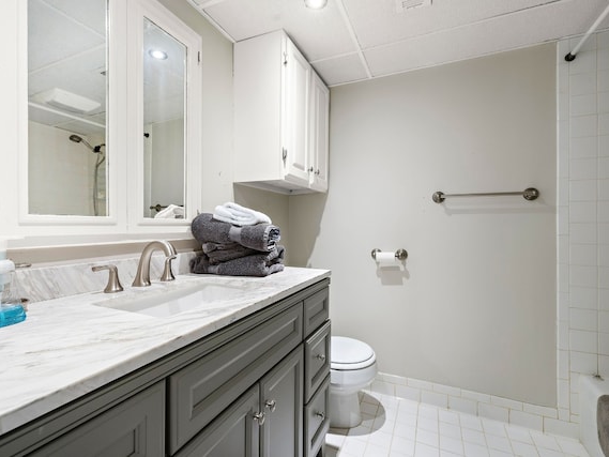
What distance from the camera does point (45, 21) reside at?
90 cm

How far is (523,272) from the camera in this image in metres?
1.69

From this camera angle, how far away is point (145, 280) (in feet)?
3.50

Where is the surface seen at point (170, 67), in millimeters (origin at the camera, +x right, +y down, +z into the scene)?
(-572, -687, 1291)

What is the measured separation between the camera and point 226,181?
5.28 ft

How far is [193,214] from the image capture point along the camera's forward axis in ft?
4.56

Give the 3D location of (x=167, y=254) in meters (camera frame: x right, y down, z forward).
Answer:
(-0.46, 0.09, 1.02)

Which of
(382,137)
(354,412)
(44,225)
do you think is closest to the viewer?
(44,225)

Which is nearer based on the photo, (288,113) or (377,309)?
(288,113)

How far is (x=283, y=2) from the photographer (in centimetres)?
135

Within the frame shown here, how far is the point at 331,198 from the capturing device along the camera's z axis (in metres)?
2.16

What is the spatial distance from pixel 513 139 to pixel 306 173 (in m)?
1.20

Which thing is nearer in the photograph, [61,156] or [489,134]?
[61,156]

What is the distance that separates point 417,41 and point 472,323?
1.64 m

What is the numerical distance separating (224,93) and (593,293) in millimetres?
2192

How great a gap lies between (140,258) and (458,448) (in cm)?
173

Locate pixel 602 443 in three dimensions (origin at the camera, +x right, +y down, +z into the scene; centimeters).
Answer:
(126, 91, 127)

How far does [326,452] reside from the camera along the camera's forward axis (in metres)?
1.49

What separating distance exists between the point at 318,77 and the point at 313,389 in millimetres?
1802

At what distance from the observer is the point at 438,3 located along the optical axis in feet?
4.44

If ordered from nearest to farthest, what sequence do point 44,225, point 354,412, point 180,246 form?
point 44,225, point 180,246, point 354,412

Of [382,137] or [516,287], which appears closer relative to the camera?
[516,287]

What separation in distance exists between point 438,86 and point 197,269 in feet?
5.85
